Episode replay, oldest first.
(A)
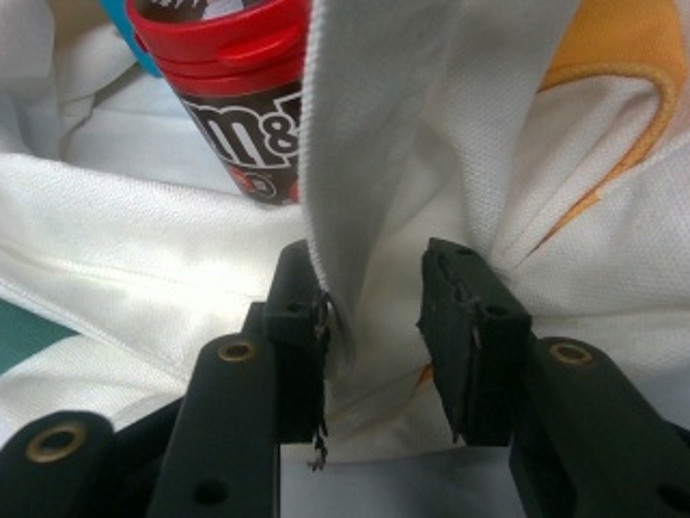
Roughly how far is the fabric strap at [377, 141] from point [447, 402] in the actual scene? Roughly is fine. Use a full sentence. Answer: Measured point to point, the fabric strap at [377, 141] and point [447, 402] are 2 in apart.
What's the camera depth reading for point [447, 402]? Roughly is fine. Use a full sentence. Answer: The camera is separated from point [447, 402] by 3 in.
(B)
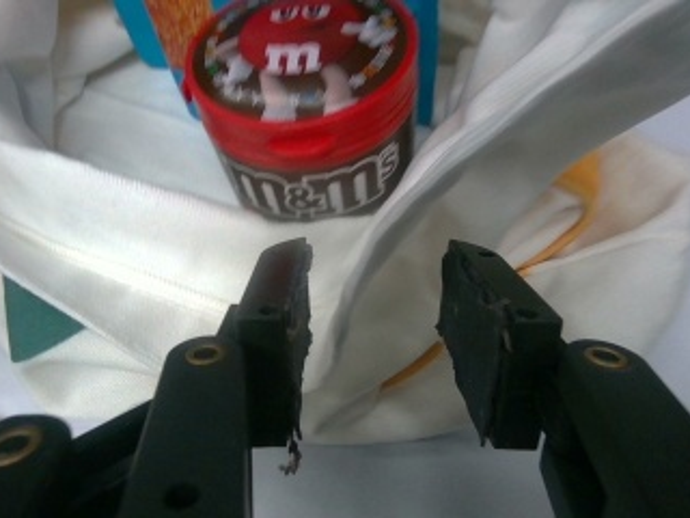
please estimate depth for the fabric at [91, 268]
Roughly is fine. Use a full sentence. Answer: From the lens, the fabric at [91, 268] is about 5 in away.
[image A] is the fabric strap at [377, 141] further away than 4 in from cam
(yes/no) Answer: No.
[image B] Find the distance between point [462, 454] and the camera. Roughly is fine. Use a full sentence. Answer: The camera is separated from point [462, 454] by 6 in.
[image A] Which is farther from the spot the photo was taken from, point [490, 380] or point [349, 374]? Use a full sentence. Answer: Seen from the camera, of point [490, 380] and point [349, 374] the further one is point [349, 374].
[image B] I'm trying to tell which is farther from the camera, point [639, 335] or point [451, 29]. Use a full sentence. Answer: Ranking point [639, 335] and point [451, 29] by depth, the farther comes out as point [451, 29].
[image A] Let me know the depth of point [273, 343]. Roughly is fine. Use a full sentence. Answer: The range from the camera to point [273, 343] is 3 in.
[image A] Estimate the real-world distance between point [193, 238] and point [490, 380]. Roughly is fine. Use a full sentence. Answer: The distance of point [193, 238] from point [490, 380] is about 3 in.
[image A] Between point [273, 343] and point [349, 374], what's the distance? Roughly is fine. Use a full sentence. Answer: The segment joining point [273, 343] and point [349, 374] has a length of 1 in.
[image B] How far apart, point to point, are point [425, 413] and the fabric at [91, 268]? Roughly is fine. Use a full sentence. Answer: Taking depth into account, point [425, 413] and the fabric at [91, 268] are 4 in apart.
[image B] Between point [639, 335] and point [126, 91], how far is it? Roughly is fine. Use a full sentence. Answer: The distance from point [126, 91] to point [639, 335] is 10 in.
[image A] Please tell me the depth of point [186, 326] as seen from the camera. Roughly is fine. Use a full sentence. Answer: Point [186, 326] sits 4 in from the camera.
